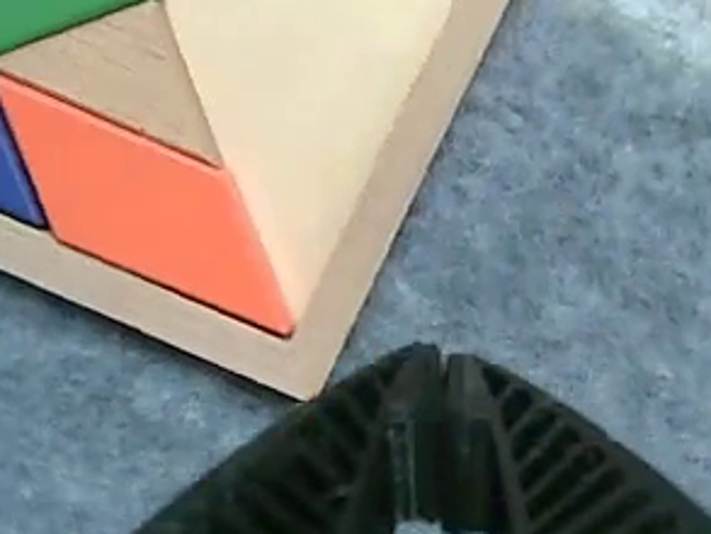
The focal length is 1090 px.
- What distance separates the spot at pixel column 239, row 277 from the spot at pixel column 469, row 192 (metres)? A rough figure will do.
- about 0.05 m
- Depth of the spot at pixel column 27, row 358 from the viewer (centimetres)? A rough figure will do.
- about 24 cm
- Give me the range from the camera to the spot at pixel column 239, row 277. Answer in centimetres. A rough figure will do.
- about 22 cm
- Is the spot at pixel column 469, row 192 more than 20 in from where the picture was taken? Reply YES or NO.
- NO
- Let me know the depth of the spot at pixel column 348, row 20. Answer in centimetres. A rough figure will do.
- about 22 cm
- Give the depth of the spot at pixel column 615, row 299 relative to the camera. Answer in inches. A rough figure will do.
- about 9 in
